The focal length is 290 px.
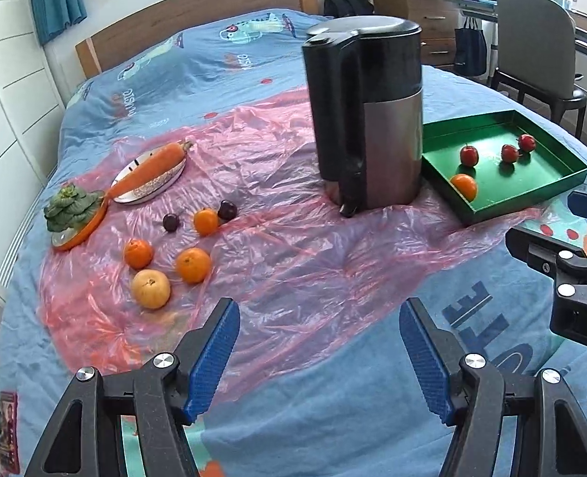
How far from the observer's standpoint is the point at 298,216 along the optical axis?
38.3 centimetres

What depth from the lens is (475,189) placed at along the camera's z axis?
0.319 metres

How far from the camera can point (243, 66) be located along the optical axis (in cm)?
104.5

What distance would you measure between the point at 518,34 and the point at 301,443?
1.481 meters

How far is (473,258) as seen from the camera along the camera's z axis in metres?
0.278

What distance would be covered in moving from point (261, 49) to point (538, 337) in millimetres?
1381

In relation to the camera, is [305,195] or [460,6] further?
[460,6]

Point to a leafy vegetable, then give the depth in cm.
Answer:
(72,211), 46.4 cm

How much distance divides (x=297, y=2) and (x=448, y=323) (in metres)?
1.941

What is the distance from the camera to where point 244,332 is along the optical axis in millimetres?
286

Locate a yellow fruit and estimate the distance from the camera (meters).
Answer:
(151,289), 0.325 meters

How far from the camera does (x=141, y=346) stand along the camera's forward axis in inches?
11.72

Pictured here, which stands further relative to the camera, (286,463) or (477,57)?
(477,57)

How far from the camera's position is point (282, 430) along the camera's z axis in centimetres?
21.2

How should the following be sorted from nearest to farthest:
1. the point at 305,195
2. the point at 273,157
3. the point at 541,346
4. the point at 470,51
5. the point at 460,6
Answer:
the point at 541,346, the point at 305,195, the point at 273,157, the point at 460,6, the point at 470,51

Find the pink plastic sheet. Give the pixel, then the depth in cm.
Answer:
[297,258], 33.7 cm

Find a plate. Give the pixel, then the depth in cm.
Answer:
[153, 187], 53.0 cm

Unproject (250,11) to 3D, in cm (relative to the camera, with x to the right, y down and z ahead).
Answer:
(-29.9, -137.1, 134.1)

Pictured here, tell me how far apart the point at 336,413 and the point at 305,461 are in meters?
0.054

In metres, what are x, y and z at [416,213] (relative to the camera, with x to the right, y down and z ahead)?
(0.154, -0.031, 0.336)

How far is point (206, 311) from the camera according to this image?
0.316m

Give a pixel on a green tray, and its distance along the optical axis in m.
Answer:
(546, 193), 0.293 m
